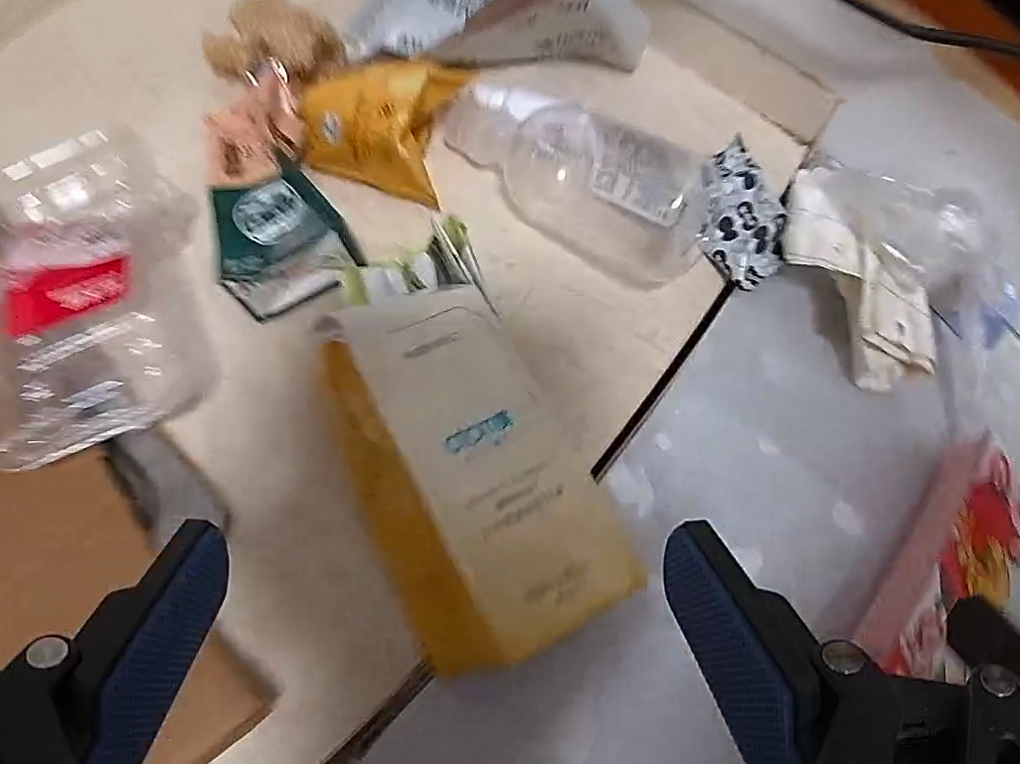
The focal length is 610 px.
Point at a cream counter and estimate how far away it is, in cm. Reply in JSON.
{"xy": [570, 328], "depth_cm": 23.4}
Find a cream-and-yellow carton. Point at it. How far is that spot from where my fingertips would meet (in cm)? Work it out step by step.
Where the fingertips would meet: pixel (438, 523), depth ≈ 13.1 cm
Cream-and-yellow carton: pixel (481, 487), depth ≈ 16.6 cm
Ahead = object depth − fingertip depth = 16.6 − 13.1 = 3.5 cm
Right of the fingertips ≈ 1.2 cm
Down from the fingertips ≈ -0.1 cm
Total distance = √(ahead² + right² + down²) = √(3.5² + 1.2² + (-0.1)²) = 3.7 cm
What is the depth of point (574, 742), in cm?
17.0
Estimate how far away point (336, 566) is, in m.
0.194
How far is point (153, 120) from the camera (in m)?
0.290
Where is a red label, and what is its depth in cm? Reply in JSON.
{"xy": [83, 298], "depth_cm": 21.0}
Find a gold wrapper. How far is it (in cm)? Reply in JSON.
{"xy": [377, 123], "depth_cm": 22.7}
